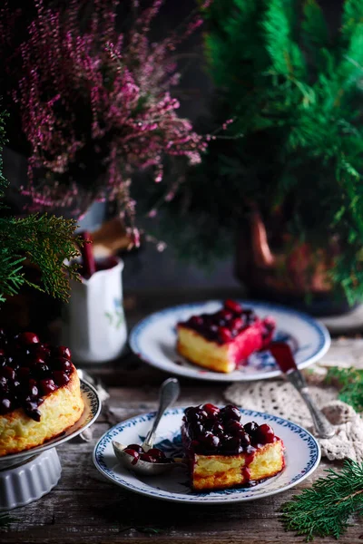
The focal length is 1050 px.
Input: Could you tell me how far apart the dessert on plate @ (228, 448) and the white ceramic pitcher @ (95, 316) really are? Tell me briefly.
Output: About 1.0 ft, straight-line.
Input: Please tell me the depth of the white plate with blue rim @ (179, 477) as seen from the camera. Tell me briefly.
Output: It's 3.2 ft away.
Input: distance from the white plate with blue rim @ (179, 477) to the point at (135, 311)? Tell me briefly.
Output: Close to 1.5 ft.
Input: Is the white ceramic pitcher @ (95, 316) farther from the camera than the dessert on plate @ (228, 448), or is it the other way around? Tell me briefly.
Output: The white ceramic pitcher is farther.
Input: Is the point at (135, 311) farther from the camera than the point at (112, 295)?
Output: yes
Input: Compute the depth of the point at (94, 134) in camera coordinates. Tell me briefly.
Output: It's roughly 3.6 ft from the lens.
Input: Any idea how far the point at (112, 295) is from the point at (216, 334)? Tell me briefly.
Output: That's roughly 0.4 ft.
